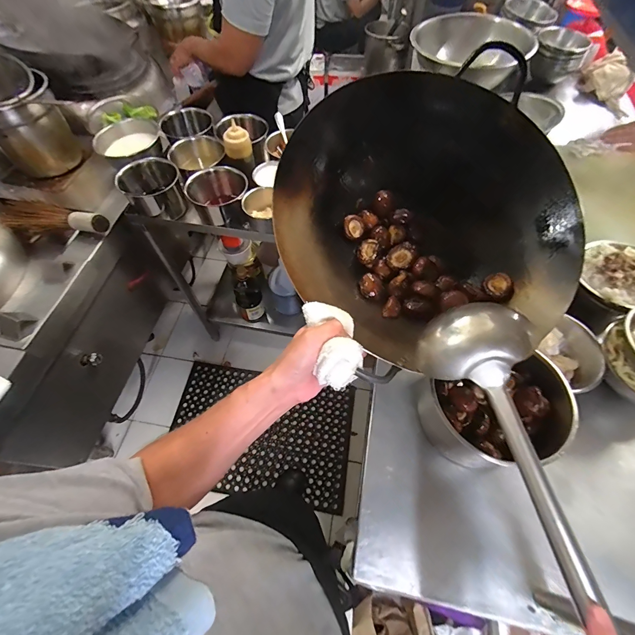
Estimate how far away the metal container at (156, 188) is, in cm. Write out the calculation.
Endpoints: (114, 184), (181, 184)
Actual size ≈ 18.6 cm
Size in pixels = 181 − 114 = 67 px
Focal length ≈ 320 px
Depth = focal length × actual size ÷ size in pixels = 320 × 18.6 ÷ 67 = 88.8 cm
